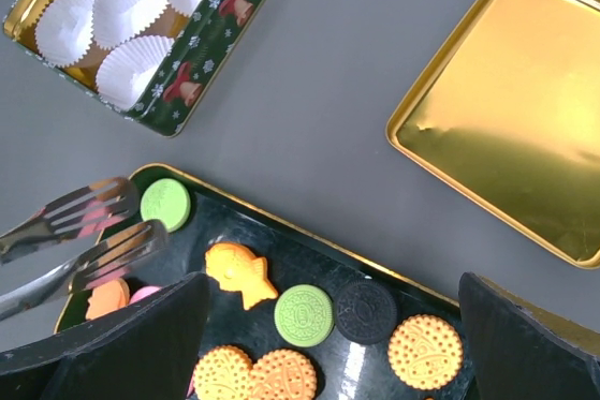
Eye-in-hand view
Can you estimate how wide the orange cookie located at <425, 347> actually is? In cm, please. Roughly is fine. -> 5 centimeters
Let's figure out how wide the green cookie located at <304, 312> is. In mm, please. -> 43 millimeters
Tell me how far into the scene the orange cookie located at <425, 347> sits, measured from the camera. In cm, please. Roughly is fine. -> 28 centimeters
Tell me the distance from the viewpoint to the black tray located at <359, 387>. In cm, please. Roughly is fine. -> 30 centimeters
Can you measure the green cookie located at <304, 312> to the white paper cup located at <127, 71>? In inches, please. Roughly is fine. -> 10 inches
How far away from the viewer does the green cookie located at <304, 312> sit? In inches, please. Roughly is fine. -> 12 inches
